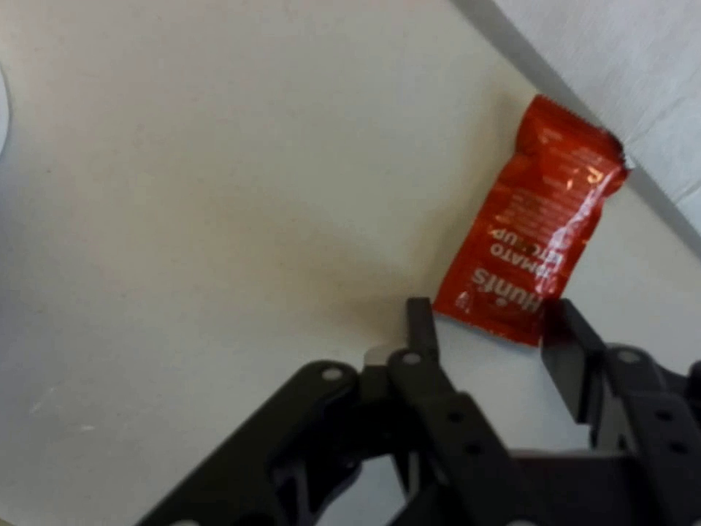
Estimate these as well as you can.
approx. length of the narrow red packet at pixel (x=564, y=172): 6.7 cm
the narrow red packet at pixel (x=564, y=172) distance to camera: 15.1 cm
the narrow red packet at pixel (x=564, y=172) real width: 3.3 cm
